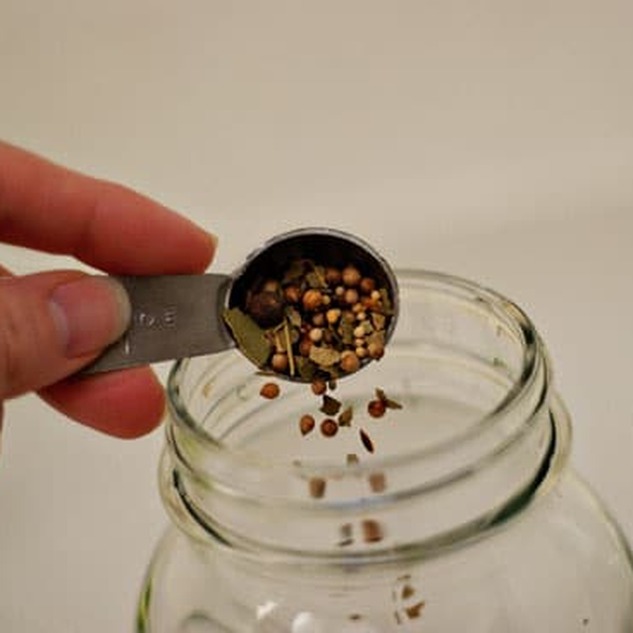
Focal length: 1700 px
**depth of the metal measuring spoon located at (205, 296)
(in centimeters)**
around 32.0 centimeters

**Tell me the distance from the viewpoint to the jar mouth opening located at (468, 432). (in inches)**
around 11.3 inches

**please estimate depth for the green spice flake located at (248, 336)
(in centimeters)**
around 31.8 centimeters

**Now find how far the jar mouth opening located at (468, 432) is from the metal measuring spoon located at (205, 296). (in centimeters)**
around 6.2 centimeters

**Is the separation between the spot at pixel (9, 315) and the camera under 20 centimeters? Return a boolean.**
false

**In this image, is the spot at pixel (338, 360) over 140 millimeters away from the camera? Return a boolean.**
true

